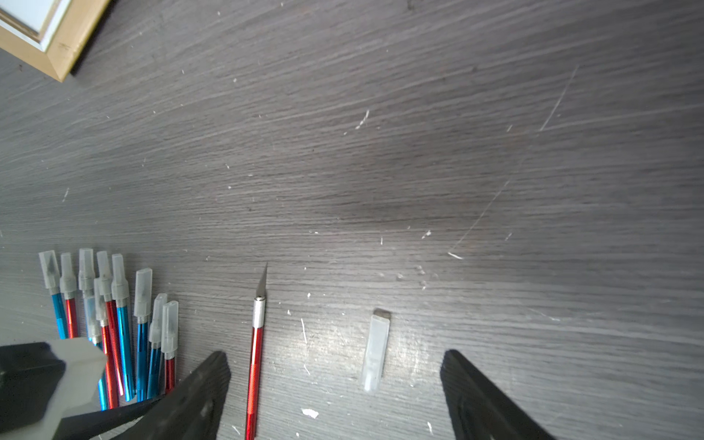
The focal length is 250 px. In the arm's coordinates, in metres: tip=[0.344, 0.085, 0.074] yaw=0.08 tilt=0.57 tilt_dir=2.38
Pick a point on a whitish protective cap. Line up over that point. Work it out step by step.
Whitish protective cap: at (162, 298)
Going straight down, the gripper lands at: (381, 304)
Error right in the image ≈ -0.204 m
Error up in the image ≈ -0.024 m, after correcting for the viewing angle (in raw pixels, the point is above the landing spot)
Image right, in the arm's axes = (cos(yaw), sin(yaw)) = (cos(0.08), sin(0.08)) = (0.997, 0.080)
Image up, in the arm's axes = (-sin(yaw), cos(yaw)) = (-0.080, 0.997)
Move = error right · image right + error up · image up = -0.204 · (0.997, 0.080) + (-0.024) · (-0.080, 0.997) = (-0.201, -0.040) m
Goal = tip + move = (0.344, 0.085) + (-0.201, -0.040) = (0.143, 0.045) m
Distance to move = √((-0.201)² + (-0.040)²) = 0.205 m
Lined up before moving (within 0.02 m)? 0.205 ≥ 0.02, so no
